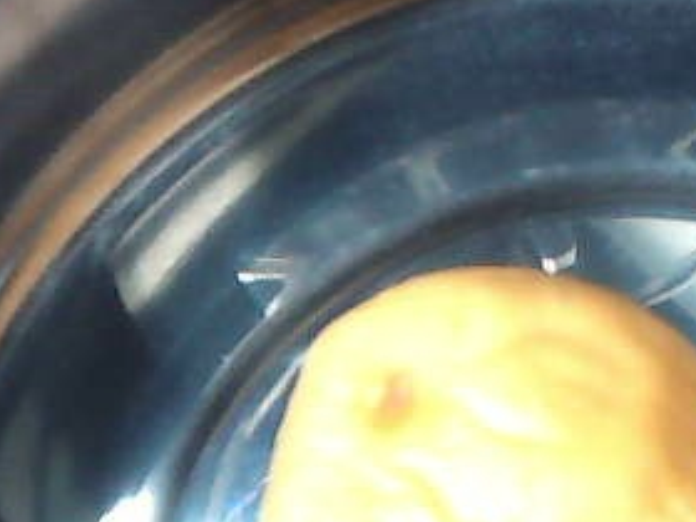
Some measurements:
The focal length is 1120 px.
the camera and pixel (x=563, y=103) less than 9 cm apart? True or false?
false
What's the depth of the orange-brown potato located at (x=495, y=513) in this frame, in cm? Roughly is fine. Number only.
9
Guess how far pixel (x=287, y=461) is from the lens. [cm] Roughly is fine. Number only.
10
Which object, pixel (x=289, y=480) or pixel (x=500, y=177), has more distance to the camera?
pixel (x=500, y=177)
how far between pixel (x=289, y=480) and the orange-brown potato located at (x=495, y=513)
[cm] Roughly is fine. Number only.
2
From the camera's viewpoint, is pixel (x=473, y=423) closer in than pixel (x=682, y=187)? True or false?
true
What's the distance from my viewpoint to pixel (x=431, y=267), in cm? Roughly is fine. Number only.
15
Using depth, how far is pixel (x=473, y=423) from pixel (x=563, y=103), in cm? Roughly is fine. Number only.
6
